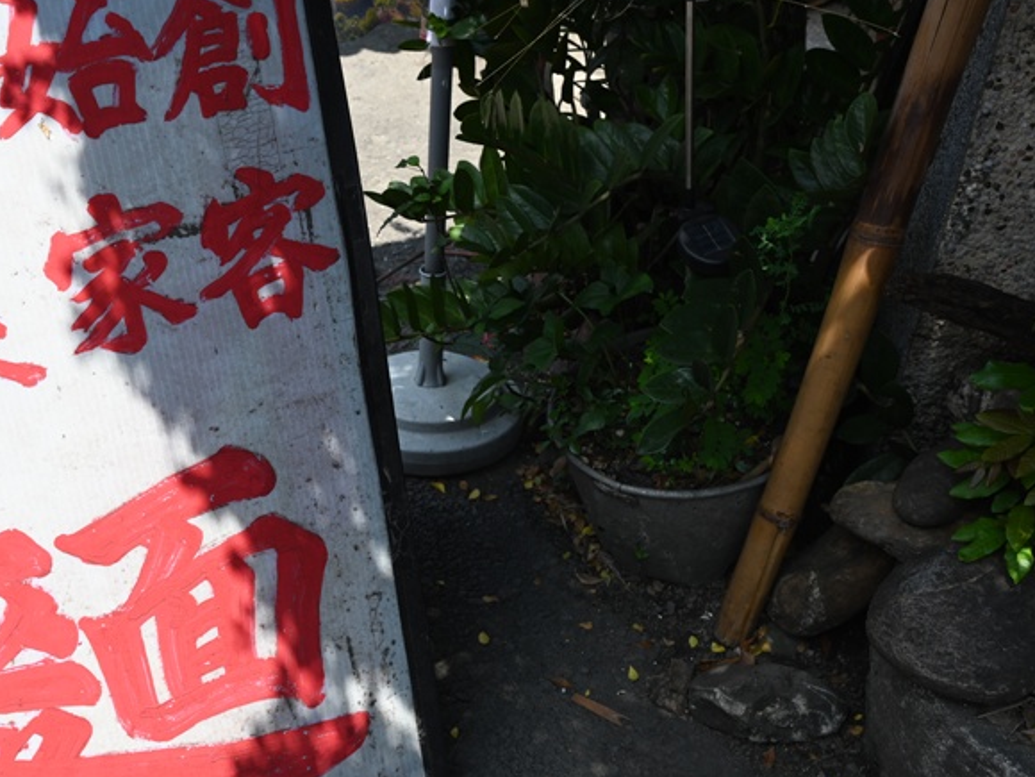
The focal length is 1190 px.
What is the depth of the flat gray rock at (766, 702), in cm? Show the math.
Endpoints: (689, 683), (845, 722)
Actual size ≈ 20.3 cm
Size in the image = √((845 − 689)² + (722 − 683)²) = 161 px
Distance = focal length × actual size ÷ size in the image = 1190 × 20.3 ÷ 161 = 150.0 cm
